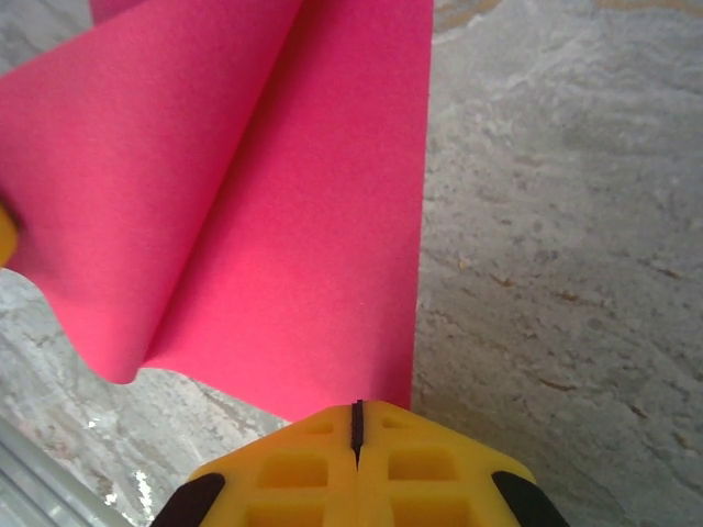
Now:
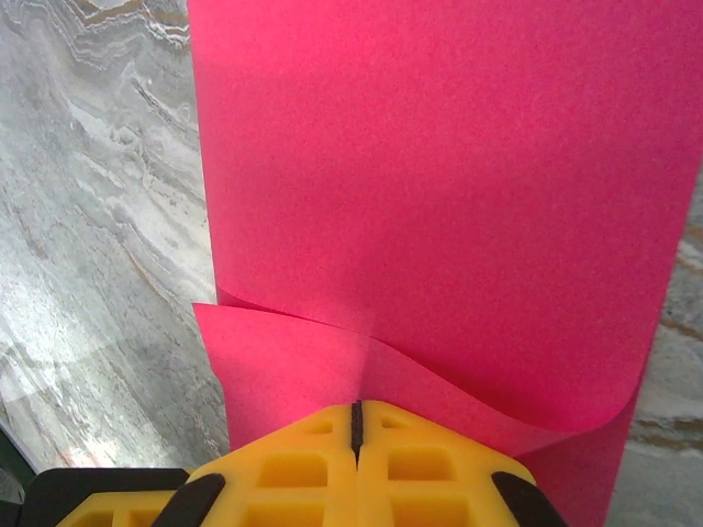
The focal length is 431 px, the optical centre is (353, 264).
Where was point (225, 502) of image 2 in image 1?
on the gripper
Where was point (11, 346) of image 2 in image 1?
out of view
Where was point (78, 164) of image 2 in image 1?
out of view
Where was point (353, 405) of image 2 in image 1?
on the gripper
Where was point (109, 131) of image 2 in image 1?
out of view
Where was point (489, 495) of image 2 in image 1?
on the gripper
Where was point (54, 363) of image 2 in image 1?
out of view
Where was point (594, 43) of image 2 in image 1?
out of view
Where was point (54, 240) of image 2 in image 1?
out of view
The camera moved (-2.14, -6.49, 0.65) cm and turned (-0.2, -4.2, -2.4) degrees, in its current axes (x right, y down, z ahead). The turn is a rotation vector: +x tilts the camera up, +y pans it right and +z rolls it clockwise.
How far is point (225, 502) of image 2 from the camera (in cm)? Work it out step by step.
Match in image 1: it moves with the camera, so can't triangulate
Estimated depth ≈ 5.7 cm
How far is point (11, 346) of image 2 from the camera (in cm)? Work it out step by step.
Match in image 1: out of view, so can't triangulate
Estimated depth ≈ 26.1 cm
